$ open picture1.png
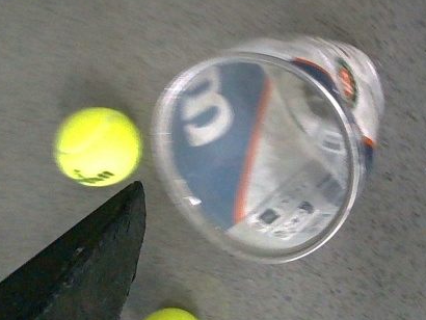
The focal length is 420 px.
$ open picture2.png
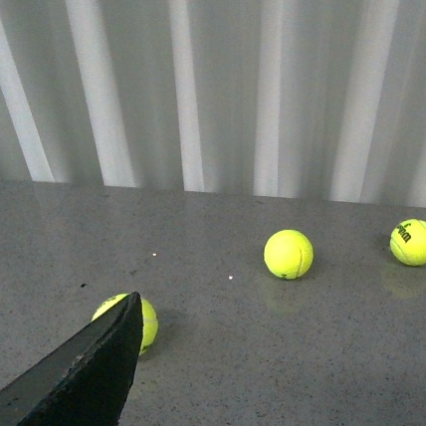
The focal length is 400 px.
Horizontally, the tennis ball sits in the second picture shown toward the right.
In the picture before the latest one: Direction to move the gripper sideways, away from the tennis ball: right.
